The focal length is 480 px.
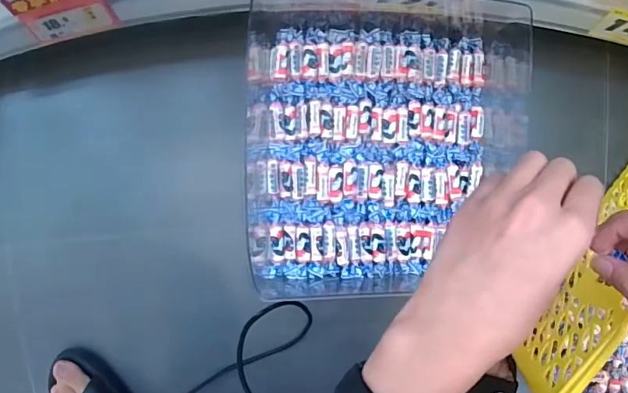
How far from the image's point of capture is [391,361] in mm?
234

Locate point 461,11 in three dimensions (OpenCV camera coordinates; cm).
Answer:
(15.0, -21.5, 49.6)

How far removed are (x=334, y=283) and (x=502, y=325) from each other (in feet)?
0.961

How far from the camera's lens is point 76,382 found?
1.736 ft

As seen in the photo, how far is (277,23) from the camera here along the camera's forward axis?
49.0cm

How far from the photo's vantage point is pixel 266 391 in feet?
1.796

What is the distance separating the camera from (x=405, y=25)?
48.8 centimetres

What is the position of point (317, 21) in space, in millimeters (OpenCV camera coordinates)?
(-5, -187, 492)

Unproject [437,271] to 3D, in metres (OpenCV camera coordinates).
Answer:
(0.067, 0.040, 0.253)

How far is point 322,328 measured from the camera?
1.758 ft

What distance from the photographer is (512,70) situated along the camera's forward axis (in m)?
0.509

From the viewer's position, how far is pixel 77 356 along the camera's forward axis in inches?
21.49

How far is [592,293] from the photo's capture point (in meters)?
0.401
